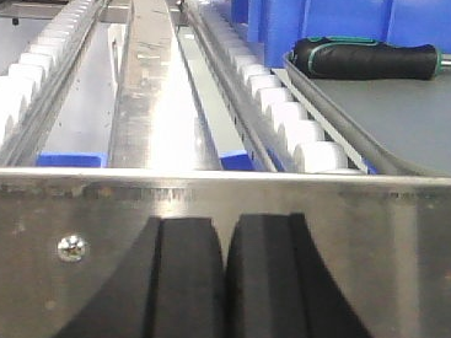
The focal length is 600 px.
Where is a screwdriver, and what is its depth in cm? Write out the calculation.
Pixel: (321, 57)
Opposite edges: (420, 46), (420, 79)
Apparent size = 79 - 46 = 33 px
Physical size ≈ 2.4 cm
Depth = focal length · physical size / apparent size = 600 · 2.4 / 33 = 43.6 cm
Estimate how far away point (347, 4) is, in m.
0.445
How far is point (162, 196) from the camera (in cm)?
18.7
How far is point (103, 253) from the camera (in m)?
0.184
